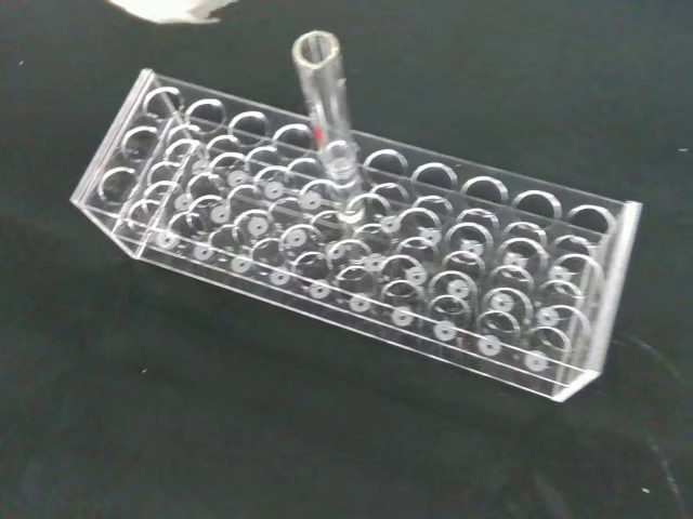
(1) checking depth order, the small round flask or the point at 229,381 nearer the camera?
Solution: The camera can't see the small round flask from here.
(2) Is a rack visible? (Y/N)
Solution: Y
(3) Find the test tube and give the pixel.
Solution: 324,119
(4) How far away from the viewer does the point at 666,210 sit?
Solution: 14.5 inches
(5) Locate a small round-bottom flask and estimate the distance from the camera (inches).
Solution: I don't see the small round-bottom flask anywhere in the frame.
